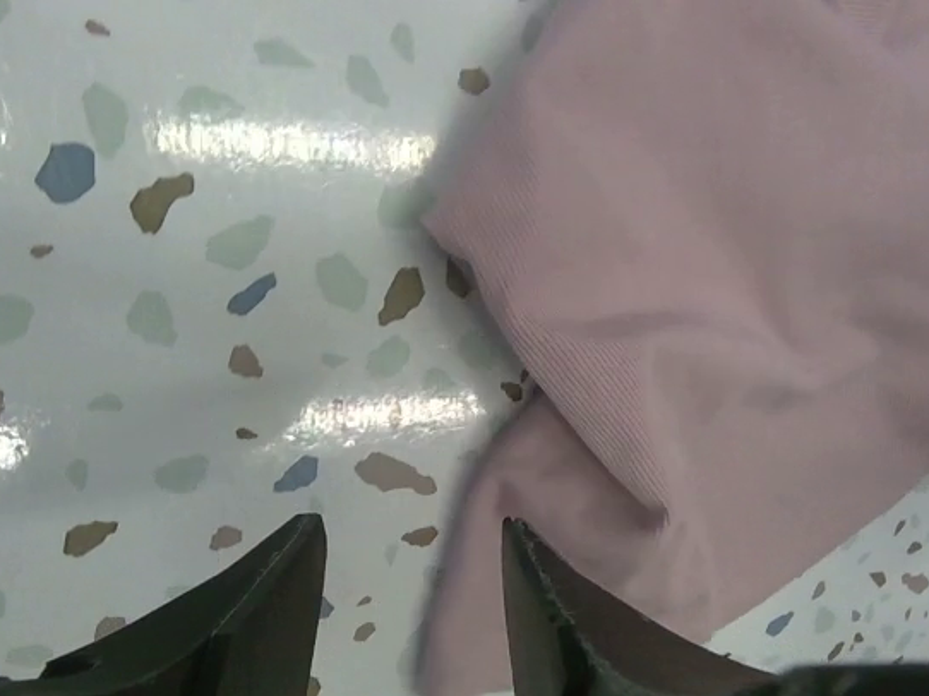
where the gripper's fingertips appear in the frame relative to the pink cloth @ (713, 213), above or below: Below.
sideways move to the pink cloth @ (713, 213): 10.6 centimeters to the right.
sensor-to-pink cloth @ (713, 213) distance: 24.3 centimeters.
